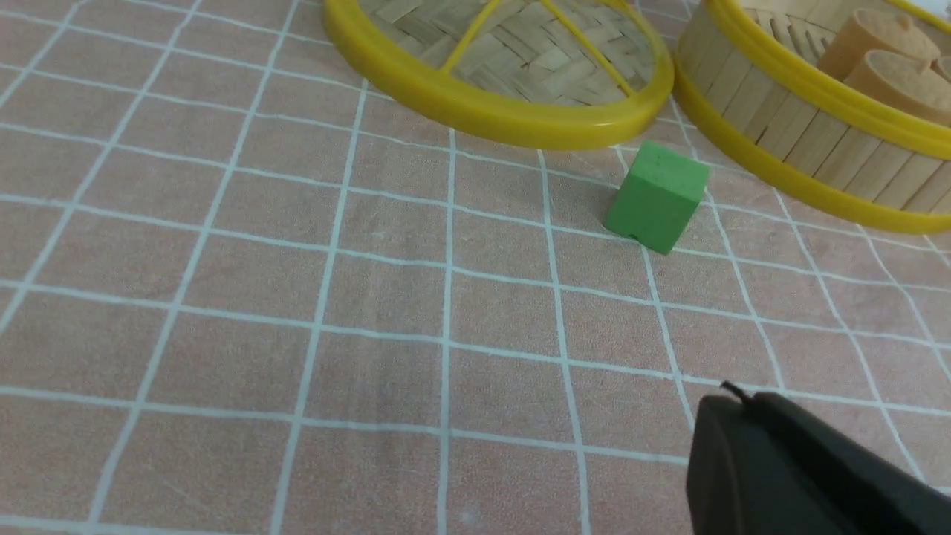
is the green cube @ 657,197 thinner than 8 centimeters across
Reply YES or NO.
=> YES.
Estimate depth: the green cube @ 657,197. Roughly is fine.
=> About 31 centimeters from the camera.
